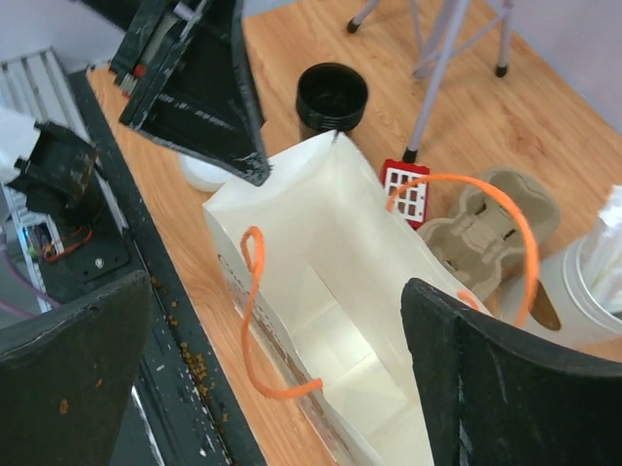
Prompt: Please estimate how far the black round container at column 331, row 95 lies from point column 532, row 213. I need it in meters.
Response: The distance separating the black round container at column 331, row 95 and point column 532, row 213 is roughly 0.296 meters.

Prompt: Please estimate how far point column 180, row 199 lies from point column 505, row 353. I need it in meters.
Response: The distance separating point column 180, row 199 and point column 505, row 353 is roughly 0.539 meters.

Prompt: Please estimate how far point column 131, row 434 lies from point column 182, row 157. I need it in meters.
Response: The distance separating point column 131, row 434 and point column 182, row 157 is roughly 0.336 meters.

